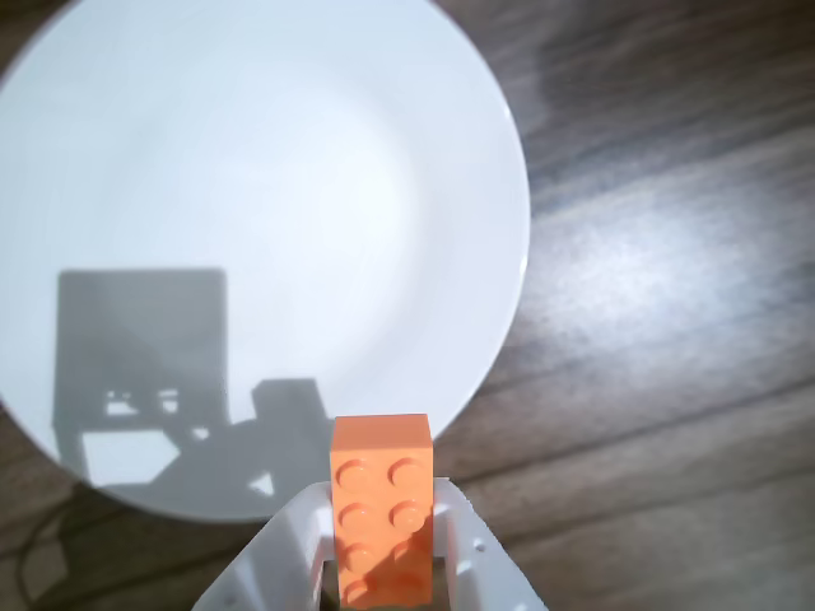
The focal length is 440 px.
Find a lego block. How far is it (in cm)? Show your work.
Pixel: (386, 483)
Edges: (334, 511), (432, 511)
Span in the image = 432 - 334 = 98 px
Physical span ~ 1.9 cm
Distance = focal length * physical span / span in the image = 440 * 1.9 / 98 = 8.5 cm
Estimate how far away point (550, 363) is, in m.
0.16
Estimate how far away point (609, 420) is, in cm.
15.8
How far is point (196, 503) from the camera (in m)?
0.14
